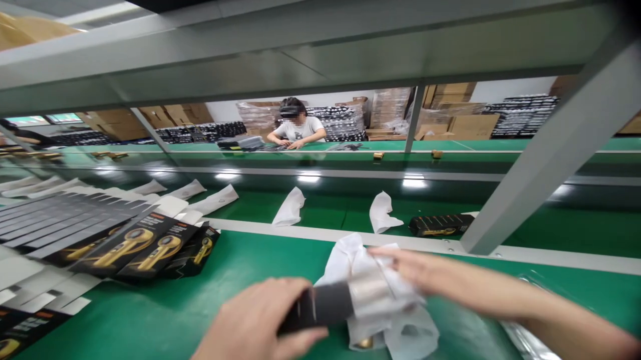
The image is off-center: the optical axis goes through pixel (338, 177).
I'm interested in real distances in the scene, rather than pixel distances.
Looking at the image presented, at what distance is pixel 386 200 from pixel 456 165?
68.2 centimetres

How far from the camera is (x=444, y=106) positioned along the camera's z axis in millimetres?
3444

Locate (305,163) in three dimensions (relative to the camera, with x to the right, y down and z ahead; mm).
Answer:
(-357, -196, 1718)

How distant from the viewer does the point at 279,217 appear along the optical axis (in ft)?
1.380

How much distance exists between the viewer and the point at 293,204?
1.521 feet

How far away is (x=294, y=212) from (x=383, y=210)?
244 mm

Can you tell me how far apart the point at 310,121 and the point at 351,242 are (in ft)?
4.514

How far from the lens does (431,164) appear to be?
930mm

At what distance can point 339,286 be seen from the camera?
16.5 cm

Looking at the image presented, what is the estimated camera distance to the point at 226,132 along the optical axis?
4.991 m

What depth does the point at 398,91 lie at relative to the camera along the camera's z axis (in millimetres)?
4477

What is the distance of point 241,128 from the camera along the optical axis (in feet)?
16.965

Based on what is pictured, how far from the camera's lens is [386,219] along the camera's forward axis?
39.5 cm

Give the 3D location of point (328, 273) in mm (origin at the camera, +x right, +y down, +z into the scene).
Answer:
(-17, 220, 271)

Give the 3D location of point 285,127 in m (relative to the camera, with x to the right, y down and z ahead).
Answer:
(-0.479, -0.604, 1.426)
